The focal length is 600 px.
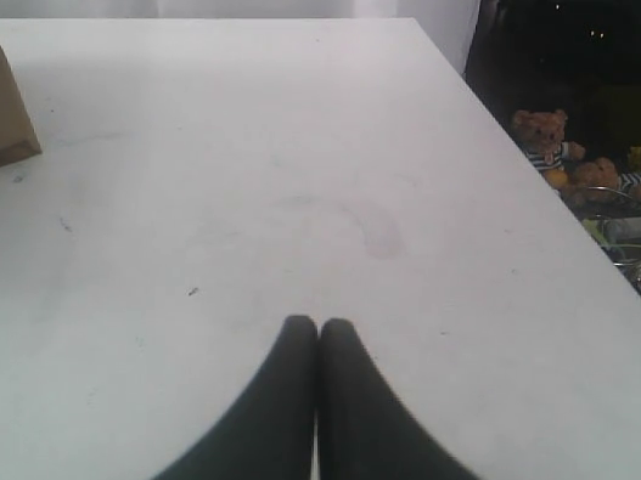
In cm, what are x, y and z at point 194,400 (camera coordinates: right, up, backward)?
(-5.8, -7.4, -28.3)

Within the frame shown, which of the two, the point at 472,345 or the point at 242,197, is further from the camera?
the point at 242,197

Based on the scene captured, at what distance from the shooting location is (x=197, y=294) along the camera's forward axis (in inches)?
13.13

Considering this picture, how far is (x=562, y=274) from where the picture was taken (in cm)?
35.1

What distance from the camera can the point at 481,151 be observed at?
0.453 metres

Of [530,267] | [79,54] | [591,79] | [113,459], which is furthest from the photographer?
[591,79]

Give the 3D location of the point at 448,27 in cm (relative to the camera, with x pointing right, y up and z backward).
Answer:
(16.4, 27.3, -75.7)

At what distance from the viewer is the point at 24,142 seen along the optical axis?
1.404ft

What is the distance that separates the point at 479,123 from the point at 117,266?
0.999 feet

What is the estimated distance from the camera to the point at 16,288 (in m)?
0.335

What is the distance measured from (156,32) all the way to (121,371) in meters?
0.438

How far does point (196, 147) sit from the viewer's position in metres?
0.447

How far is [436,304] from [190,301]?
0.134 metres

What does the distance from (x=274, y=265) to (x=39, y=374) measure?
132 mm

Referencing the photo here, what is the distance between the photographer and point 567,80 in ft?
3.877

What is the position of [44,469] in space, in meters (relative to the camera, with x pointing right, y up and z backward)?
(-0.114, -0.095, -0.257)

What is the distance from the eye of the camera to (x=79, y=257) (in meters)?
0.354

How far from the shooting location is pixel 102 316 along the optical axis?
0.320 meters

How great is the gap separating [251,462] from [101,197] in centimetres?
35.8

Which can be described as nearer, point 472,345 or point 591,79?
point 472,345

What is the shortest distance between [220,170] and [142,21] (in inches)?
12.34

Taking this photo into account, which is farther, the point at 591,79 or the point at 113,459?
the point at 591,79

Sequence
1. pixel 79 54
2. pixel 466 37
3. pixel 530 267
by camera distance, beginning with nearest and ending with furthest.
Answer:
pixel 530 267, pixel 79 54, pixel 466 37
